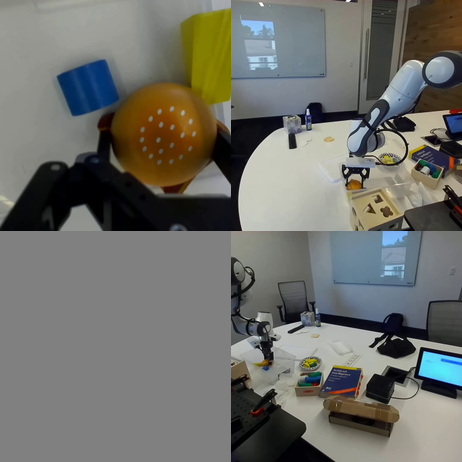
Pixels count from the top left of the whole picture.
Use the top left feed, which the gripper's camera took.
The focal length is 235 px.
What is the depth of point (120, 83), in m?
0.172
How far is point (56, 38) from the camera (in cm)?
16.4
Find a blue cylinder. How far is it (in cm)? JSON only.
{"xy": [88, 87], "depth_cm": 14.4}
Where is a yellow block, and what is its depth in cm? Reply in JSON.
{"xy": [212, 54], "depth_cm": 14.4}
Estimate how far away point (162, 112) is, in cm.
14.2
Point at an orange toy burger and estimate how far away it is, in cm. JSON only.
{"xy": [165, 109], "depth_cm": 14.2}
